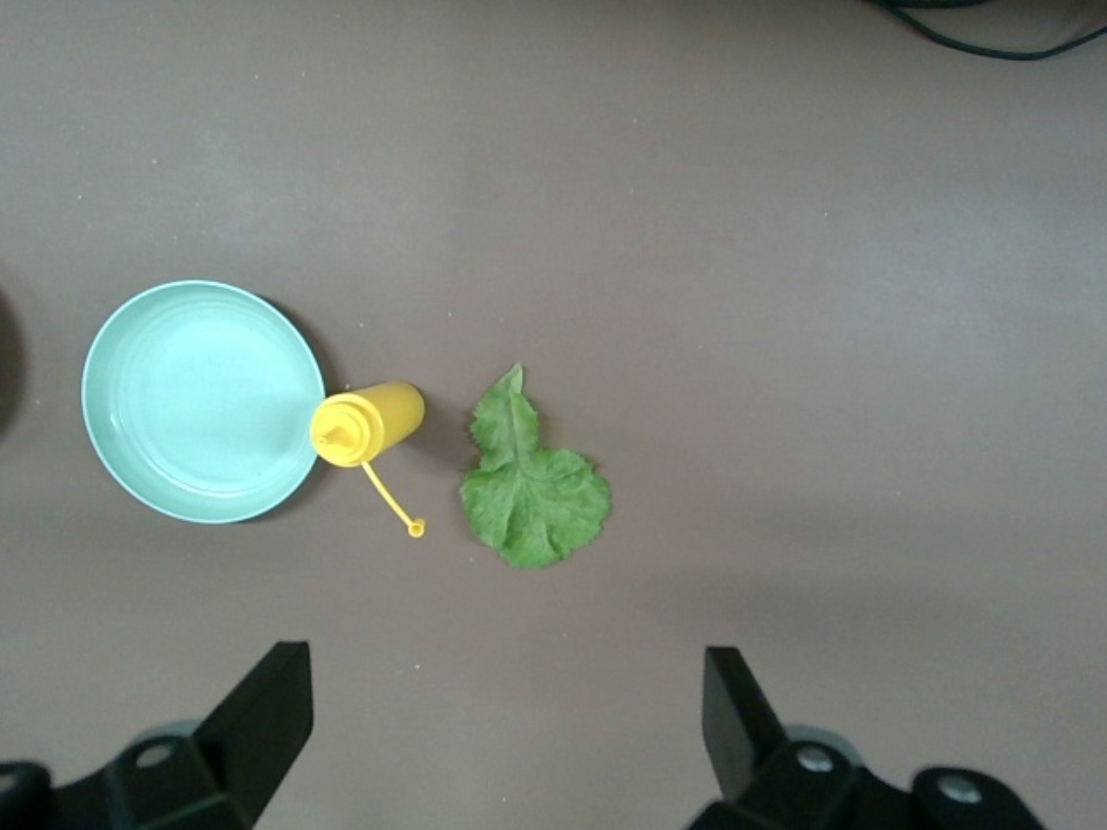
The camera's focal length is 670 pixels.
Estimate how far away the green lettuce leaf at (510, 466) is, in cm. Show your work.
Actual size ~ 14.0 cm
Edge pixels: (474, 418), (572, 550)
Apparent size = sqrt((572 - 474)**2 + (550 - 418)**2) = 164 px
Depth = focal length * actual size / apparent size = 670 * 14.0 / 164 = 57.2 cm
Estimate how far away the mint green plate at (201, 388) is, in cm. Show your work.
Actual size ~ 19.7 cm
Edge pixels: (187, 519), (215, 282)
Apparent size = sqrt((215 - 187)**2 + (519 - 282)**2) = 239 px
Depth = focal length * actual size / apparent size = 670 * 19.7 / 239 = 55.2 cm
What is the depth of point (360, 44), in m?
0.52
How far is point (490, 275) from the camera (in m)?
0.55
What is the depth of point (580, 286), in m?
0.55
